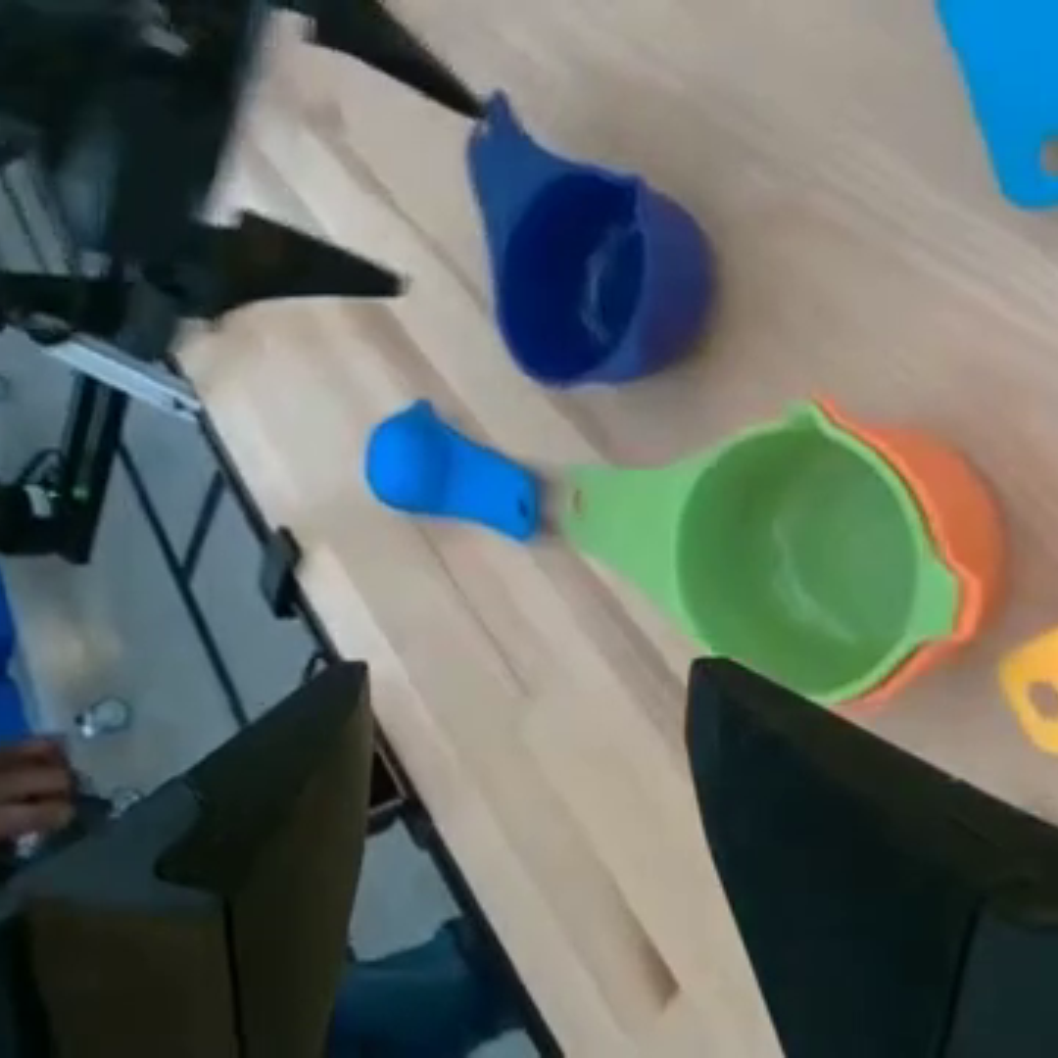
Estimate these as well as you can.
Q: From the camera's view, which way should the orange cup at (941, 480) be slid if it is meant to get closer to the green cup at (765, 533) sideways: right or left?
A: left
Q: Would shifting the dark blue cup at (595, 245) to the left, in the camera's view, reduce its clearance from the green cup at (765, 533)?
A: no
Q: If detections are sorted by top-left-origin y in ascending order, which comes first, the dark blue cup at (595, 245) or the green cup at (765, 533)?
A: the dark blue cup
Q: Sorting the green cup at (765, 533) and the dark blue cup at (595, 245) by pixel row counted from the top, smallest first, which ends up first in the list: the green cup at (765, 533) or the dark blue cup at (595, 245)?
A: the dark blue cup
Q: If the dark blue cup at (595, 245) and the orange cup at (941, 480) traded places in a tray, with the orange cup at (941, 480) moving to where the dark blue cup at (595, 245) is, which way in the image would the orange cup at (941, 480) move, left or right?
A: left
